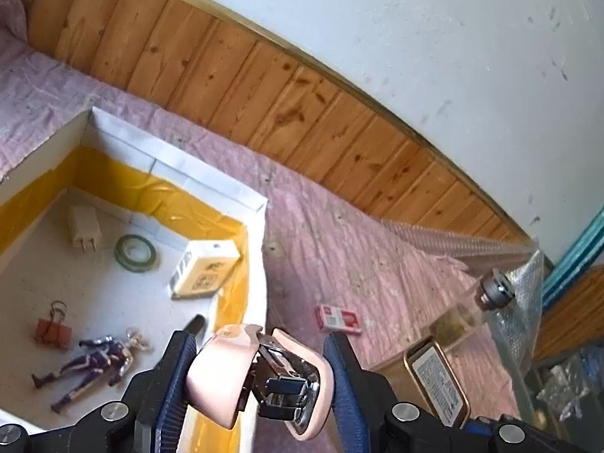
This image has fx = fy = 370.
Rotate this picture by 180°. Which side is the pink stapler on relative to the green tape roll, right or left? left
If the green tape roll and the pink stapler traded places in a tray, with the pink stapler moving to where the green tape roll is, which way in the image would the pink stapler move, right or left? left
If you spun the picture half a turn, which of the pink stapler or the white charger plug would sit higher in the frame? the pink stapler
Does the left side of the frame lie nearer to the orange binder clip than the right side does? yes
